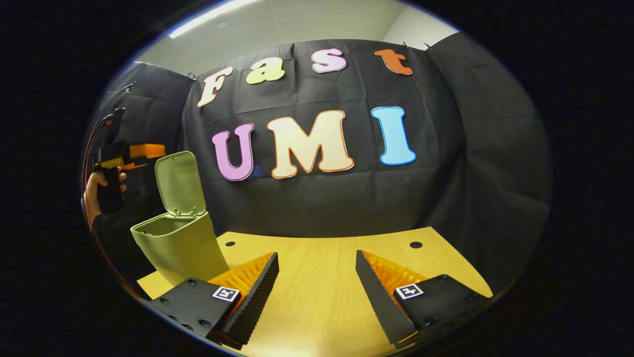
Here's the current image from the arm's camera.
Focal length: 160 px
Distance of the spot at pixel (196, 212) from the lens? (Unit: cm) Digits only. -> 35.3
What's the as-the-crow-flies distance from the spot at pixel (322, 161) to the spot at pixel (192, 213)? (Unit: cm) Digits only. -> 57.3
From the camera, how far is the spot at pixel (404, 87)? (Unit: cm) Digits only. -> 59.4
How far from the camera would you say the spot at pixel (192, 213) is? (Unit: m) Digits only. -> 0.348
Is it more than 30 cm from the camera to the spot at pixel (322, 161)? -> yes
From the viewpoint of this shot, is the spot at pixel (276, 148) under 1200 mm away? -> yes
